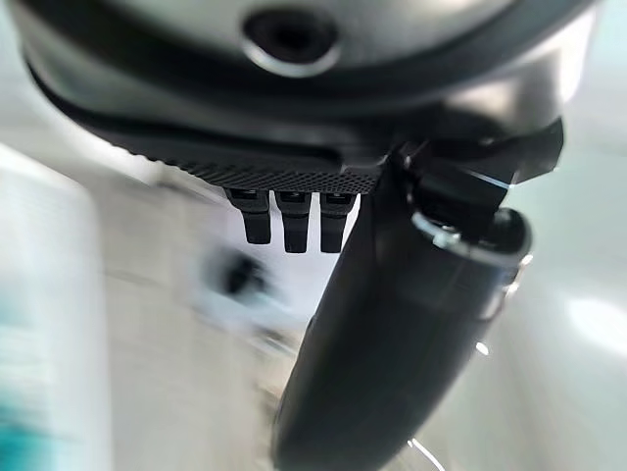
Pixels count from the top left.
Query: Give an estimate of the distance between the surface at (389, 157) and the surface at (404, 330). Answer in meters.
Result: 0.038
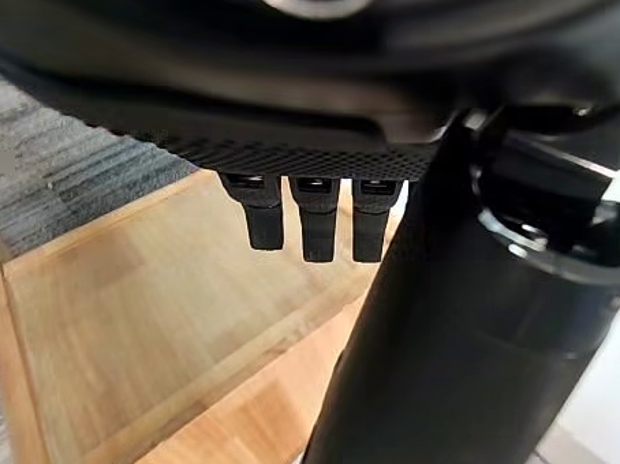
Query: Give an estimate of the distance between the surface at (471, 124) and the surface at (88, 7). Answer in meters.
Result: 0.049
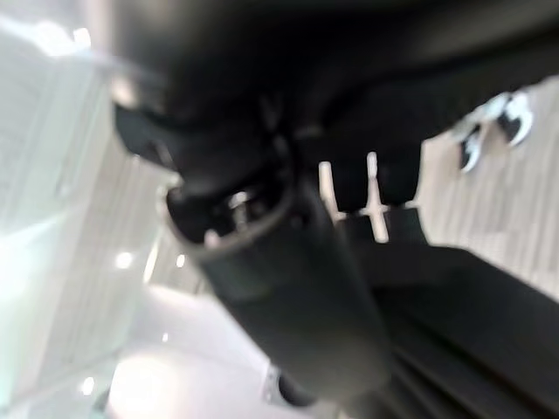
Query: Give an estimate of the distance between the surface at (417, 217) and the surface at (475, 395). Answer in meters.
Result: 0.066
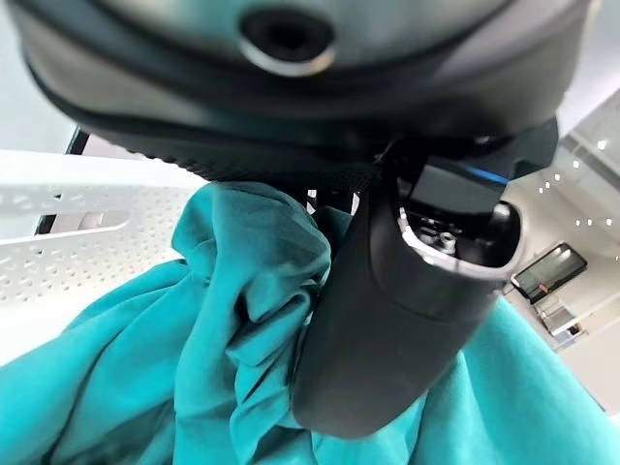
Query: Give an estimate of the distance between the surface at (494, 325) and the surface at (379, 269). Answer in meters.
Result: 0.064
